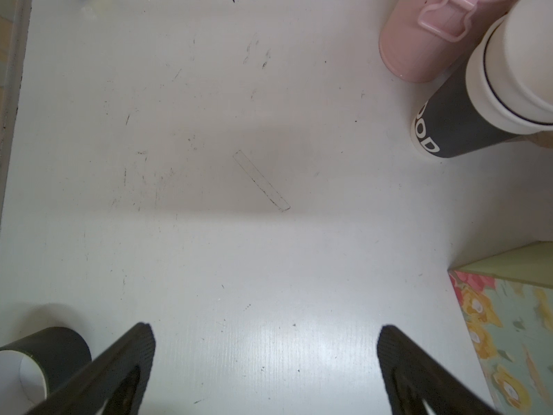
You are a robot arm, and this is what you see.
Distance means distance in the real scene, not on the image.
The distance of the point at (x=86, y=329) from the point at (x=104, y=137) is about 8.4 in.
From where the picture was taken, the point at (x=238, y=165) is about 10.9 in away.
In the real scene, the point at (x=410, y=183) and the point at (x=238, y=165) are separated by 8.0 in, point to point.
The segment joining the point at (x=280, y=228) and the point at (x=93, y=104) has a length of 10.9 in.
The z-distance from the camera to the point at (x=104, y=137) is 10.9 in.
